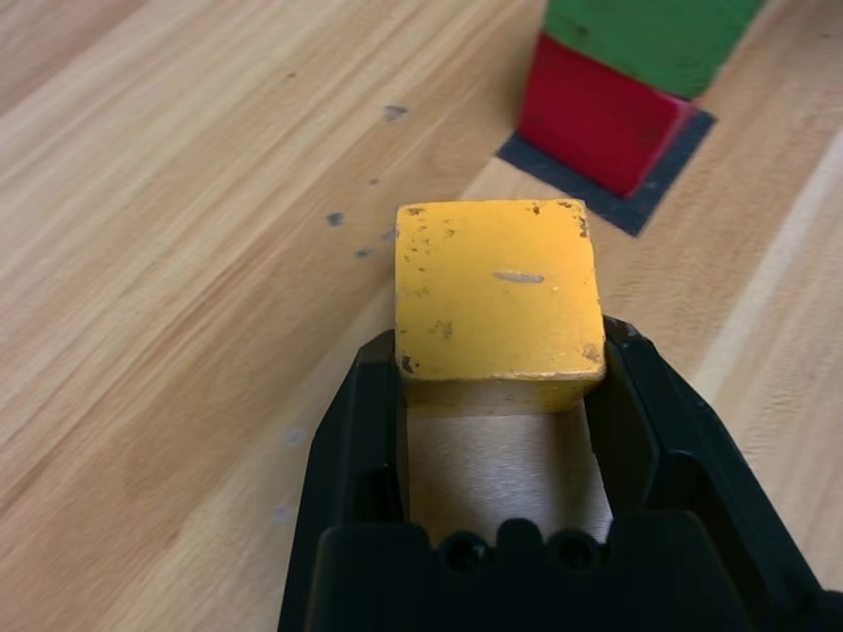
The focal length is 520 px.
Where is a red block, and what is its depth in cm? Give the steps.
Pixel: (603, 124)
Edges: (527, 89), (662, 153)
Size in pixels = √((662 − 527)² + (153 − 89)²) = 149 px
Actual size ≈ 4.1 cm
Distance = focal length × actual size / size in pixels = 520 × 4.1 / 149 = 14.3 cm
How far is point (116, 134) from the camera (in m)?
0.165
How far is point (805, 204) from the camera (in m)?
0.153
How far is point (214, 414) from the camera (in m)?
0.134
